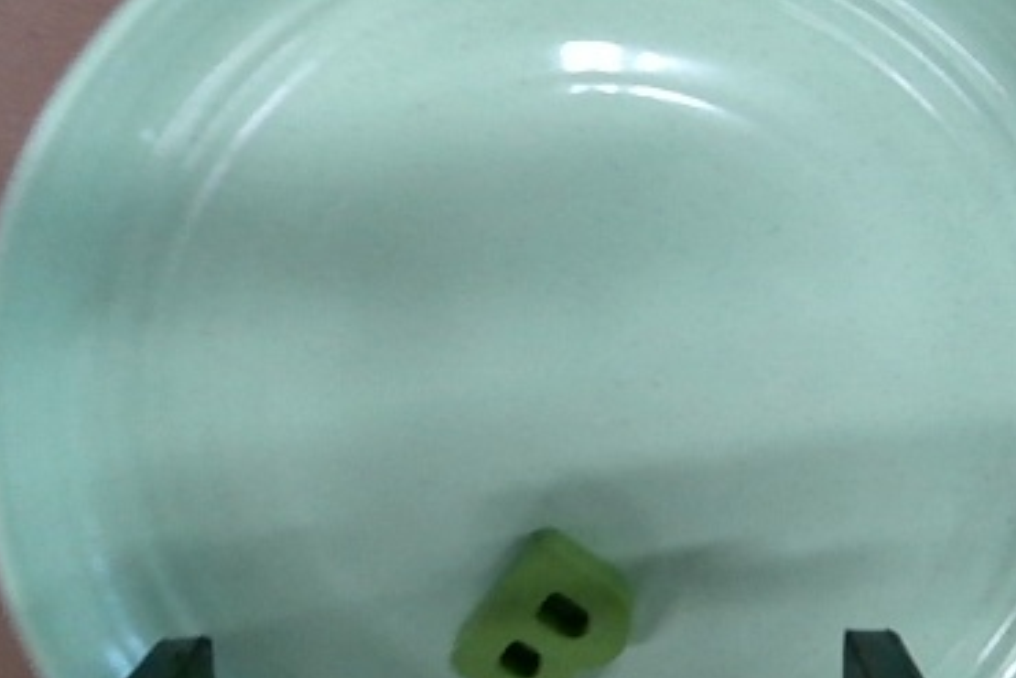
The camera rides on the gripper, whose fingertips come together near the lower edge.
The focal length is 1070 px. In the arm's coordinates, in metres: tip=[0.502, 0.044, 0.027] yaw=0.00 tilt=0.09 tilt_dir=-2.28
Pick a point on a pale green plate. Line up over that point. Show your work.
Pale green plate: at (621, 177)
Spot straight below the gripper: (544, 579)
Gap right in the image ≈ 0.015 m
Gap up in the image ≈ 0.070 m
Image right, in the arm's axes = (cos(yaw), sin(yaw)) = (cos(0.00), sin(0.00)) = (1.000, 0.000)
Image up, in the arm's axes = (-sin(yaw), cos(yaw)) = (0.000, 1.000)
Move = gap right × image right + gap up × image up = 0.015 × (1.000, 0.000) + 0.070 × (0.000, 1.000) = (0.015, 0.070) m
New position = tip + move = (0.502, 0.044) + (0.015, 0.070) = (0.517, 0.114) m
Length of the move = √(0.015² + 0.070²) = 0.072 m
Lined up before moving (within 0.02 m)? 0.072 ≥ 0.02, so no
